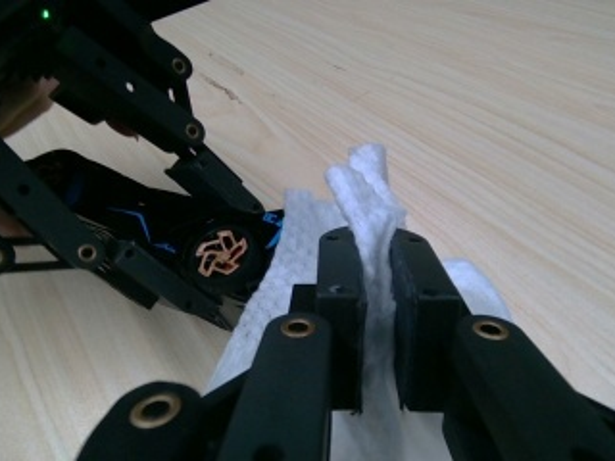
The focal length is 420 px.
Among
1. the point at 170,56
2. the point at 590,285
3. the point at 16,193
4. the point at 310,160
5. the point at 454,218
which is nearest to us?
the point at 16,193

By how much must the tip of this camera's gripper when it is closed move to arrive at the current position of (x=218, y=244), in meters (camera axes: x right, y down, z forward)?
(-0.044, -0.004, 0.028)

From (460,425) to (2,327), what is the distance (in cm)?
21.7

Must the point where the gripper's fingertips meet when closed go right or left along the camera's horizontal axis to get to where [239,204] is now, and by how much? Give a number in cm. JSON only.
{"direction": "left", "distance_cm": 3.9}

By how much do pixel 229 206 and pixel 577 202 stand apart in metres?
0.174

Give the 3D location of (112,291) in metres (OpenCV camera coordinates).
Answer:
(-0.095, 0.030, 0.208)

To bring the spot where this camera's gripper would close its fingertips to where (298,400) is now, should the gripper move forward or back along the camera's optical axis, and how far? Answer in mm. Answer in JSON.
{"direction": "back", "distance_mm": 58}

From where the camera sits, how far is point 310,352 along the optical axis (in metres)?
0.063

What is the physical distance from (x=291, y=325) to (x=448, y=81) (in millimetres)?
274

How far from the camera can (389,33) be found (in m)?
0.354

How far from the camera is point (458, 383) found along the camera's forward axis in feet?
0.223

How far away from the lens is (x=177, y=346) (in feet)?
0.600

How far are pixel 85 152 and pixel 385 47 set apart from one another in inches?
9.50

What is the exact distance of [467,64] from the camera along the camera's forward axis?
305 millimetres

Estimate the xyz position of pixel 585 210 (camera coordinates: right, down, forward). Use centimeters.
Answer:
(13.8, -1.0, 20.0)

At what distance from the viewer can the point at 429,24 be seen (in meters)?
0.357

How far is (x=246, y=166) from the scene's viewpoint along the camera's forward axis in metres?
0.259

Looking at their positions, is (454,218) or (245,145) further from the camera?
(245,145)

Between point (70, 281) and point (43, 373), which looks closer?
point (43, 373)

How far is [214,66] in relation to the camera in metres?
0.354

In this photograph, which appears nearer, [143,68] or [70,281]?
[143,68]

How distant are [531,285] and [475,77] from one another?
177 mm

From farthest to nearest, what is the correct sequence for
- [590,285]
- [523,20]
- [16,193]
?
[523,20] > [590,285] > [16,193]

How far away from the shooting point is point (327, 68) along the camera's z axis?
32.7cm

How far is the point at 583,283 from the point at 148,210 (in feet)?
0.590

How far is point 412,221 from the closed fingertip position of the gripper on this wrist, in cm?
10.7

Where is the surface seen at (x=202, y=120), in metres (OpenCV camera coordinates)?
(-0.074, -0.079, 0.300)
